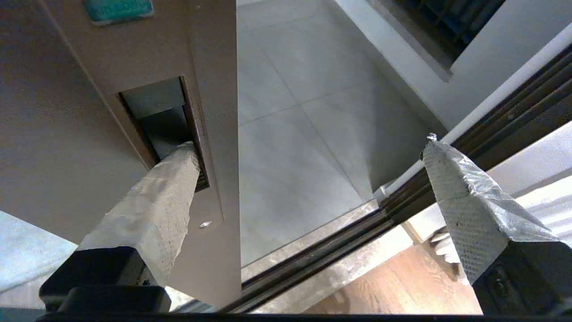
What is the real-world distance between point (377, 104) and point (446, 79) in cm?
34.8

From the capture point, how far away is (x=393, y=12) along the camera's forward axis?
151.2cm

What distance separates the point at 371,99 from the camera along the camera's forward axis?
5.255 feet

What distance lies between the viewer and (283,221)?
1.26 metres

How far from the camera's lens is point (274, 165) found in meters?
1.36

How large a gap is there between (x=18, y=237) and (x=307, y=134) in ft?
4.10

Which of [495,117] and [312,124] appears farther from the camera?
[312,124]

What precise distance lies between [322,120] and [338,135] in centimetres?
11.7

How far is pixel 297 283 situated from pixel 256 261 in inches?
7.22

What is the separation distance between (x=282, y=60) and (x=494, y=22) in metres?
0.99

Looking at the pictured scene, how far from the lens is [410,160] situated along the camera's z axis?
4.781 feet

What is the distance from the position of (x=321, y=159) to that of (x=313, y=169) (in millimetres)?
66

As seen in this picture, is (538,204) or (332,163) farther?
(332,163)

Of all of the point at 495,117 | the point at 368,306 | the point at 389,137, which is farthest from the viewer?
the point at 389,137

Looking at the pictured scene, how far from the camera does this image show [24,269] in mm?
1056

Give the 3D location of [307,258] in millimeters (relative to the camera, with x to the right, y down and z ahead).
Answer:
(85, 376, 1178)

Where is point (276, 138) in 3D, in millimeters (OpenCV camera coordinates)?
(-48, -129, 1420)

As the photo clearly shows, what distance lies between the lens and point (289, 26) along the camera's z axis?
1767 mm

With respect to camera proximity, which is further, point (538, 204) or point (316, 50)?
point (316, 50)

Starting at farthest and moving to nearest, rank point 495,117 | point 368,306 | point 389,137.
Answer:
point 389,137
point 368,306
point 495,117

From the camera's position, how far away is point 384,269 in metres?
1.16

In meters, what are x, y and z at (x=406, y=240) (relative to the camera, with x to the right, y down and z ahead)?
(0.508, 0.316, 1.221)

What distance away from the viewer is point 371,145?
4.848ft
